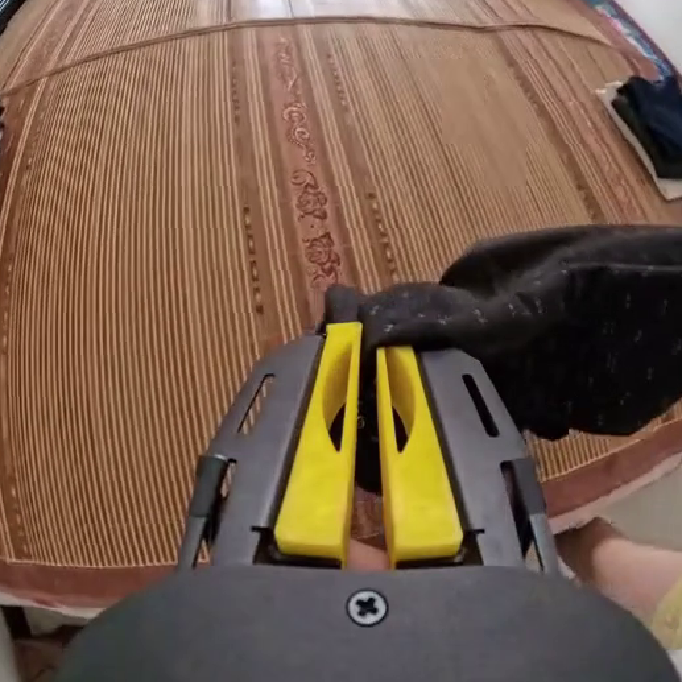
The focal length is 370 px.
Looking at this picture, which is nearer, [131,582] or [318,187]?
[131,582]

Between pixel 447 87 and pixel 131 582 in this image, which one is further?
pixel 447 87

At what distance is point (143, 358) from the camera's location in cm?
59.6

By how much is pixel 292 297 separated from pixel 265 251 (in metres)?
0.102

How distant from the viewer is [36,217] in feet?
2.079

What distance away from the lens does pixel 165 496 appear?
1.793 feet

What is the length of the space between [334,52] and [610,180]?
0.786 metres

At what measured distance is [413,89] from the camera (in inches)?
30.59

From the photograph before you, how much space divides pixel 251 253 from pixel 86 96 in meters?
0.687

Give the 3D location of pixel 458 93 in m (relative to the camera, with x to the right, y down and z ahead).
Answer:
(0.293, -0.628, 0.788)

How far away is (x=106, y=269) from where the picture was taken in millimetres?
624

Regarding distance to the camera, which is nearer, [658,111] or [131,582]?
[131,582]

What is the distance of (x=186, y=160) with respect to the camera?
68.6 centimetres

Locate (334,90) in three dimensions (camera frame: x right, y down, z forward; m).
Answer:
(-0.022, -0.585, 0.755)

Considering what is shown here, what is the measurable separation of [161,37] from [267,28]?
0.306 metres

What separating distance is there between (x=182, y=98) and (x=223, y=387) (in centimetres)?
67.7

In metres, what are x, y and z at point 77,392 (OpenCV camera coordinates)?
(-0.473, 0.095, 0.570)

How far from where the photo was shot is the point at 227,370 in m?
0.606

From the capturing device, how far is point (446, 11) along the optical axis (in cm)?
87.9

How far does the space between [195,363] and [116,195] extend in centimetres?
40.4

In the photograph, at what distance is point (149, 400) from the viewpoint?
1.909ft
